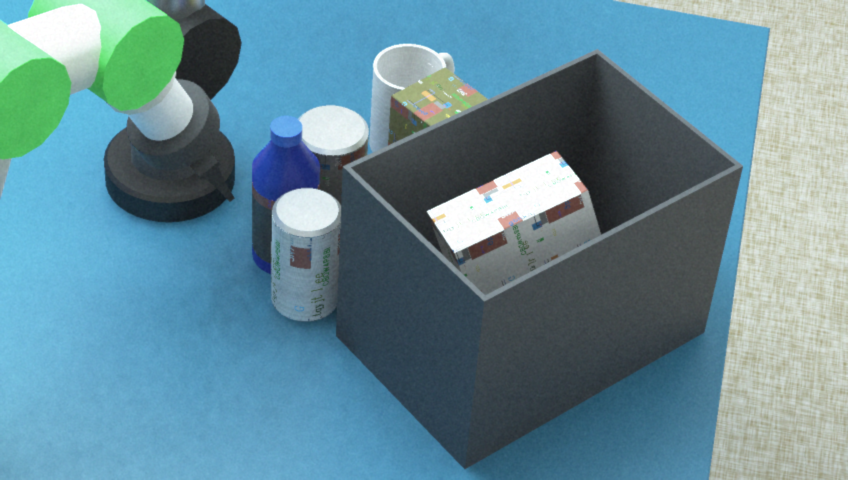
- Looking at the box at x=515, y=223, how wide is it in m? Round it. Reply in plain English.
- Just about 0.1 m.
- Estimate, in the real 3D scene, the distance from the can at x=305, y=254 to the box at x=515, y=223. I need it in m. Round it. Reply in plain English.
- 0.2 m
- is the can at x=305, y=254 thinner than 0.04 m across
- Nope
